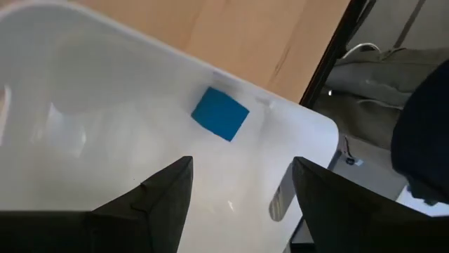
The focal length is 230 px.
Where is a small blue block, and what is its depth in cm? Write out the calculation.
Location: (220, 114)
Edges: (200, 101), (240, 127)
Apparent span = √((240 - 200)² + (127 - 101)²) = 48 px
Actual span ≈ 4.0 cm
Depth = focal length × actual span / apparent span = 230 × 4.0 / 48 = 19.2 cm
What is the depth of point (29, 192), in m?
0.160
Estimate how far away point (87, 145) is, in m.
0.166
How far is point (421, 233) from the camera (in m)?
0.047
